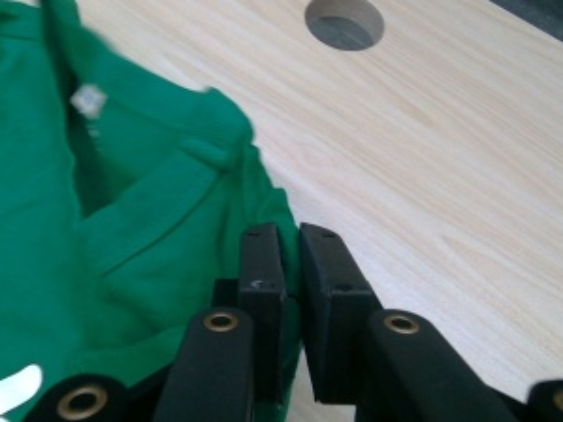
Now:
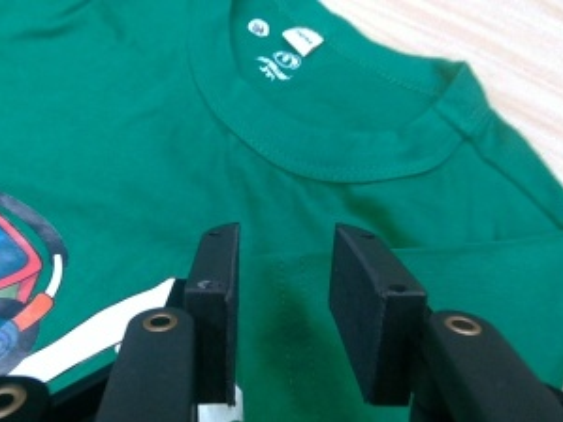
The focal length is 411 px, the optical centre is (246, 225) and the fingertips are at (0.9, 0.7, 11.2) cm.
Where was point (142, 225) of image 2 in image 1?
[10, 315]
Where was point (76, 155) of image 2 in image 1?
out of view
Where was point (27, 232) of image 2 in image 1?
out of view
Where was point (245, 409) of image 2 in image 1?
out of view
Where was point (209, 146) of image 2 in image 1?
[77, 238]
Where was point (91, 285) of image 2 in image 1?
out of view
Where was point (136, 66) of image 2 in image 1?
[17, 155]
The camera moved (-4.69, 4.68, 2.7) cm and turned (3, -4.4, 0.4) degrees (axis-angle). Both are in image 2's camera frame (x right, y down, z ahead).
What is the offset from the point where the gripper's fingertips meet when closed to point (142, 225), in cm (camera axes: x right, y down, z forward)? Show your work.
Same point in image 1: (10, 315)
Lens distortion: small
With the camera's turn undone = (10, 315) rotated by (-3, 4.4, -0.4) degrees = (48, 335)
Parallax in y = 335 - 225 = 110 px
Pixels from centre = 335 - 225 = 110 px
Depth = (focal length × move down - pixels from centre × move ahead) / parallax = (411 × 4.68 - 110 × 2.7) / 110 = (1923.48 - 297) / 110 = 1626.48 / 110 = 14.8 cm
Right of the camera = (x - centre x) × depth / focal length = (142 - 246) × 14.8 / 411 = -3.7 cm
Down from the camera = (y - centre y) × depth / focal length = (225 - 225) × 14.8 / 411 = 0.0 cm
Offset = (right, down, depth) - fingertips = (-3.7, 0.0, 14.8) - (0.9, 0.7, 11.2) = (-4.6, -0.7, 3.6) cm
Between the fingers? no
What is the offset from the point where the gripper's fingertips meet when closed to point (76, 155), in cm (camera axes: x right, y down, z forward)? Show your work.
Same point in image 1: out of view, so can't triangulate
Depth by eye ≈ 15.8 cm
Right of the camera = (x - centre x) × depth / focal length = (76 - 246) × 15.8 / 411 = -6.5 cm
Down from the camera = (y - centre y) × depth / focal length = (155 - 225) × 15.8 / 411 = -2.7 cm
Offset = (right, down, depth) - fingertips = (-6.5, -2.7, 15.8) - (0.9, 0.7, 11.2) = (-7.4, -3.4, 4.6) cm
Between the fingers? no
